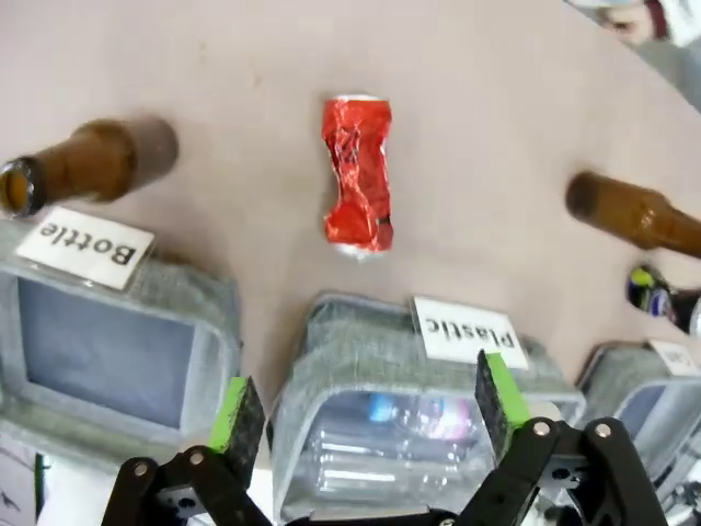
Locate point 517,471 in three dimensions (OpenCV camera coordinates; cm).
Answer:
(3.9, 4.7, 7.9)

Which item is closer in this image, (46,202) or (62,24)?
(46,202)

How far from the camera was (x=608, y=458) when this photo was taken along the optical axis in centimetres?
7.7

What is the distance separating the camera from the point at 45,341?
332mm

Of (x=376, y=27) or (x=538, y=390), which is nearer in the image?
(x=376, y=27)

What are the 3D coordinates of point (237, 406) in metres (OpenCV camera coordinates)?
(-0.036, 0.043, 0.117)

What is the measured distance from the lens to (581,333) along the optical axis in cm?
43.2

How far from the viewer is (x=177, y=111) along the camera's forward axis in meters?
0.289

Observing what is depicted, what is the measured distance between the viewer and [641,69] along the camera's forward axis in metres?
0.328

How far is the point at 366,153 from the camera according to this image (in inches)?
11.29

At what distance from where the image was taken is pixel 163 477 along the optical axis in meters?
0.086

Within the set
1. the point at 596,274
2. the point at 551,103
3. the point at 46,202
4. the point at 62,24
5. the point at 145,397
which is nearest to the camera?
the point at 46,202

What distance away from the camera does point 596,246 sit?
0.393m

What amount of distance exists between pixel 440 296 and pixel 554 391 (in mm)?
145

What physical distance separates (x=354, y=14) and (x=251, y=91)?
107 mm

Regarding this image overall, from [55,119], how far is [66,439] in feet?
1.079

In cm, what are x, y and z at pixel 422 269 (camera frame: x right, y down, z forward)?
(6.7, 0.0, 37.0)

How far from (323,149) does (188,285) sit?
0.156 meters

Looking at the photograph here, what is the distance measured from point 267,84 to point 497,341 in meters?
0.308

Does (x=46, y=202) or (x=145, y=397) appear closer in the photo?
(x=46, y=202)

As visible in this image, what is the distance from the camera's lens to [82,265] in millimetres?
258

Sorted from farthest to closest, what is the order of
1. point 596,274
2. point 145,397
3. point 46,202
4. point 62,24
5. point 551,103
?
point 596,274 → point 145,397 → point 551,103 → point 62,24 → point 46,202

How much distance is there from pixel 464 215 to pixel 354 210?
0.117m
